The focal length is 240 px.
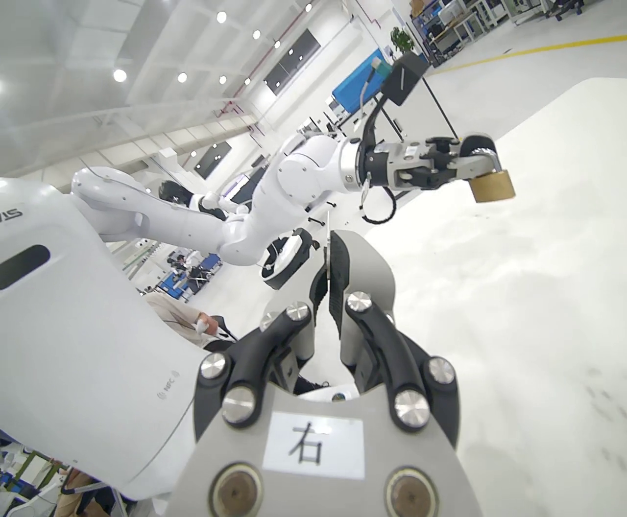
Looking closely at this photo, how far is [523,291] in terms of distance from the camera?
0.262 metres

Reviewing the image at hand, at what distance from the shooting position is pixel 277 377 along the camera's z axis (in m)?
0.074

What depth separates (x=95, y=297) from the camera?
0.972 feet

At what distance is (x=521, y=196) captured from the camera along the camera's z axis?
35.6 centimetres

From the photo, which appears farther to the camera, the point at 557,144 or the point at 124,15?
the point at 124,15

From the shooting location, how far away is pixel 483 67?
3.177 m

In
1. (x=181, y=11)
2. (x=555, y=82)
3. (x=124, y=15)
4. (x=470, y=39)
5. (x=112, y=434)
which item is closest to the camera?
(x=112, y=434)

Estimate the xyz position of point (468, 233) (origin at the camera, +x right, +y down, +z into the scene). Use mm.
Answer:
(250, -24, 386)

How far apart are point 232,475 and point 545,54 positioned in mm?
3744

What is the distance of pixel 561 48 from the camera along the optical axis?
2.005 meters

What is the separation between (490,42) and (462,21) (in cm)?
68.7

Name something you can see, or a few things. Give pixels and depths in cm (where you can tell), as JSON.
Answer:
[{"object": "brass padlock", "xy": [493, 187], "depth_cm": 26.2}, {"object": "thin silver key", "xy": [328, 231]}]

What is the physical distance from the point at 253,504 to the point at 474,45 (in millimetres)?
6508

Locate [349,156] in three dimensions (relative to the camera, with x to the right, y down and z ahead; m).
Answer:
(0.044, -0.124, 0.317)

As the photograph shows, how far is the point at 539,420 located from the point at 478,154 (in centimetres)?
26.4

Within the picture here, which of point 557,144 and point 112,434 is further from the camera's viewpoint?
point 557,144

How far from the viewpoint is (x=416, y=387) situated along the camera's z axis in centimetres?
6.2

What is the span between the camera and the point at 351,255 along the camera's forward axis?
0.103 m
